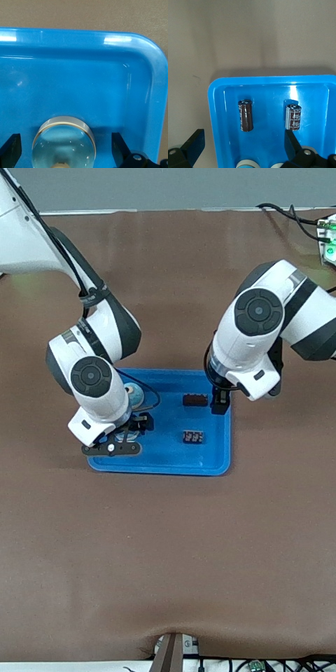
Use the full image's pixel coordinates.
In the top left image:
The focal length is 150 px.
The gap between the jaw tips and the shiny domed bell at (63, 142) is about 3.2 centimetres.
